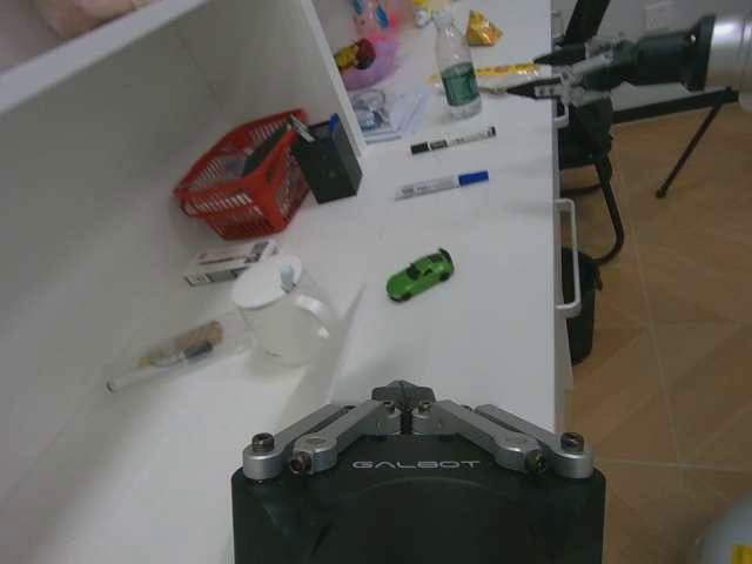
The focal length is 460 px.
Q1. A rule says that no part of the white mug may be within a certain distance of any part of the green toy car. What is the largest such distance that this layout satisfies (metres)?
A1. 0.072

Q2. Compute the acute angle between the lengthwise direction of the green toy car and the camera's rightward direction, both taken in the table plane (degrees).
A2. 17

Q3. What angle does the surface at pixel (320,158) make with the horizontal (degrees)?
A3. 90

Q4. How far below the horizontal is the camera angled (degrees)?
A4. 37

